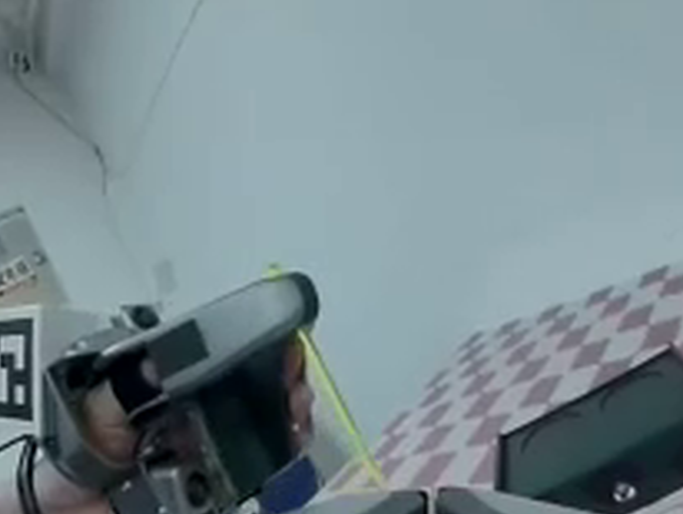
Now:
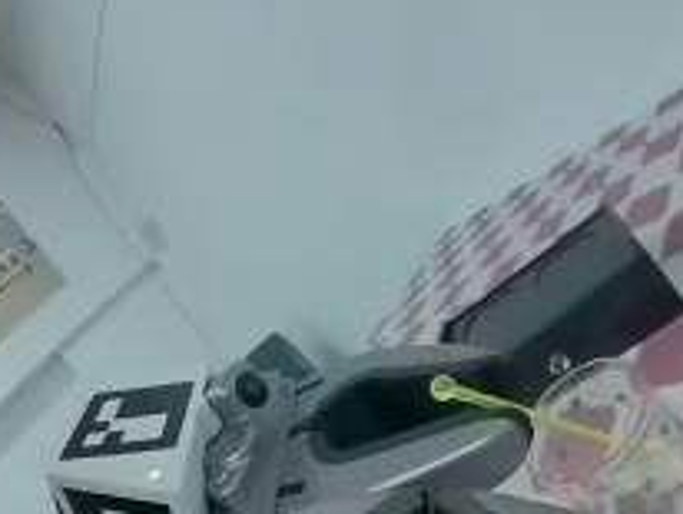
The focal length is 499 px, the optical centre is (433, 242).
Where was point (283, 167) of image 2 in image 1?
[320, 243]
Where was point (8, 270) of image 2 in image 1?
[13, 276]
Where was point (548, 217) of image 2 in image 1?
[590, 343]
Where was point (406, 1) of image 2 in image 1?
[481, 115]
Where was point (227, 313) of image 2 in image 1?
hidden
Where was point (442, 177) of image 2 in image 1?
[479, 284]
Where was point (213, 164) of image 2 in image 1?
[249, 224]
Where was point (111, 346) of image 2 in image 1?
hidden
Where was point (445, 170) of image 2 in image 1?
[484, 279]
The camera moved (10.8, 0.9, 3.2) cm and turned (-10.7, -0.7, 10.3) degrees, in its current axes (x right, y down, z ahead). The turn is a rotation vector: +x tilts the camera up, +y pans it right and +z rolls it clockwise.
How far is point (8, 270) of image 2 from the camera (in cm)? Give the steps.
Same point in image 1: (13, 276)
Lens distortion: too large to triangulate
Estimated depth ≈ 195.0 cm
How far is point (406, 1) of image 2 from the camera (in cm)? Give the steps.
Same point in image 1: (481, 115)
Lens distortion: too large to triangulate
Estimated depth ≈ 100.2 cm
